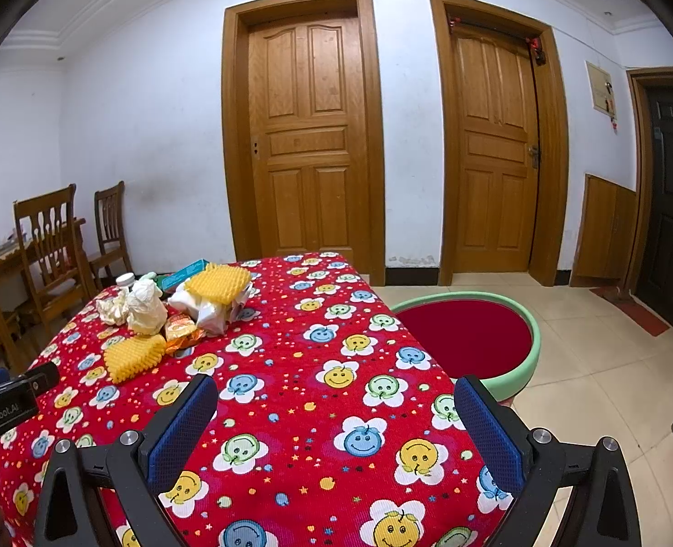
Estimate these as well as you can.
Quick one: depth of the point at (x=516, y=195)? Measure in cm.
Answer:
172.4
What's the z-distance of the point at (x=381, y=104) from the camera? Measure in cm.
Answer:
139.4
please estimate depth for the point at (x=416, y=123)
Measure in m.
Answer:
1.417
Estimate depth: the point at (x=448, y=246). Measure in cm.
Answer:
167.9
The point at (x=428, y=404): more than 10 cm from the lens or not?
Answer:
Yes.
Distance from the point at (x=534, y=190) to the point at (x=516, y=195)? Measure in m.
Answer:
0.184
